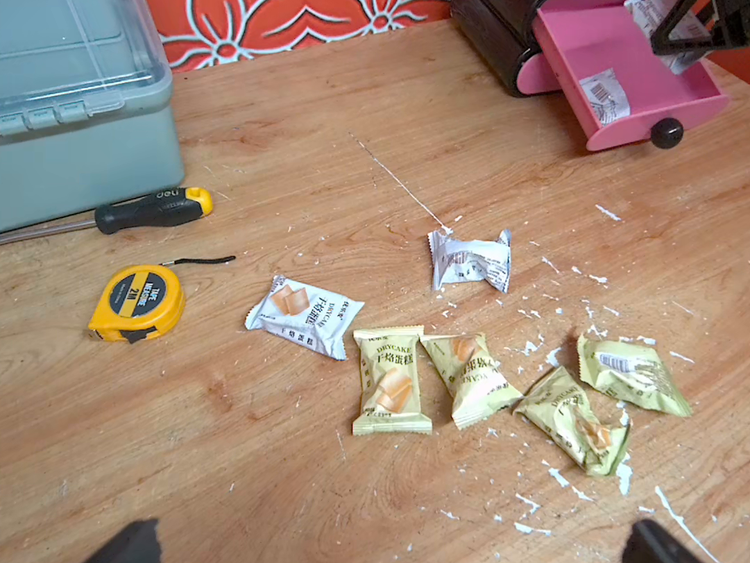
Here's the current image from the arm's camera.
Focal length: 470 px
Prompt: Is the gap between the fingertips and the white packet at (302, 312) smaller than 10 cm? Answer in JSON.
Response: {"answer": false}

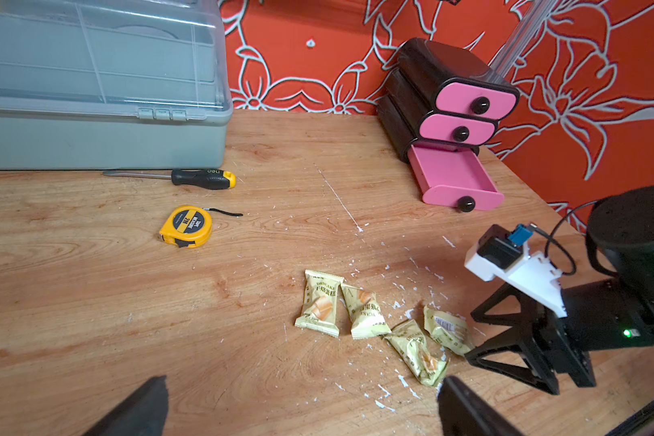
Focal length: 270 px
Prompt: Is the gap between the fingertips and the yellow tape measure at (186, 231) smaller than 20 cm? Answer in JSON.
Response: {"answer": false}

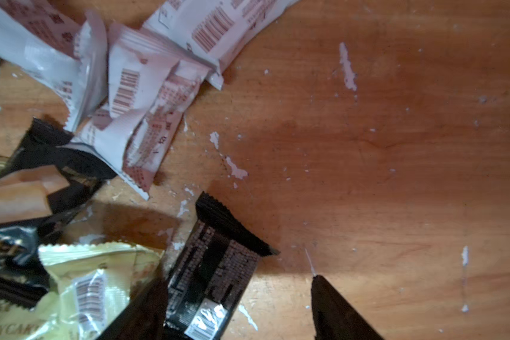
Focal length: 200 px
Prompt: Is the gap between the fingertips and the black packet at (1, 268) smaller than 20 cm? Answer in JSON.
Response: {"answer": true}

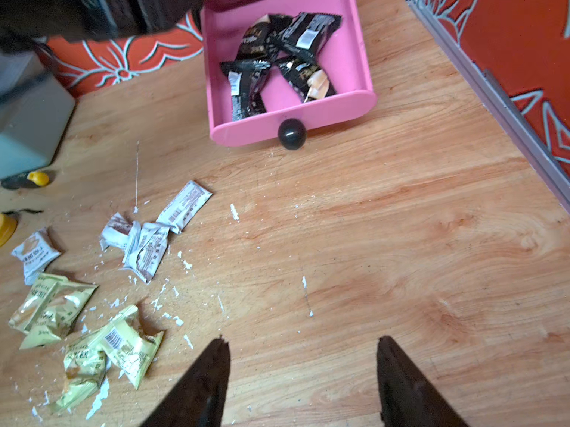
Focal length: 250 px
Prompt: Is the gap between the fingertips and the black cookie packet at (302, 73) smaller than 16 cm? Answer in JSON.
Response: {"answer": false}

